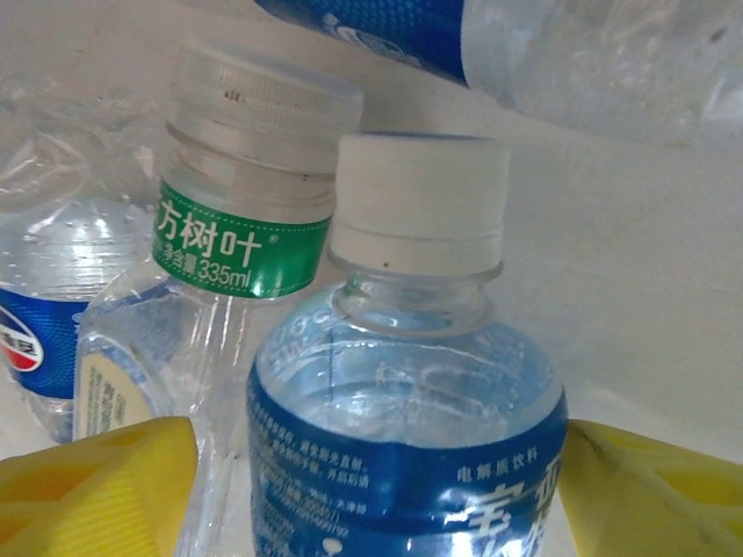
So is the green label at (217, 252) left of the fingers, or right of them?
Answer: The green label at (217, 252) lies to the gripper's left.
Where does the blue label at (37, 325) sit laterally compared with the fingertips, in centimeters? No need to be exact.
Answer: The lateral shift required before the jaws line up with the blue label at (37, 325) is 9 centimeters to the left.
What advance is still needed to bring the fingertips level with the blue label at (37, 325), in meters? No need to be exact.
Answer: For the fingertips to be even with the blue label at (37, 325), the arm must advance 0.04 meters.
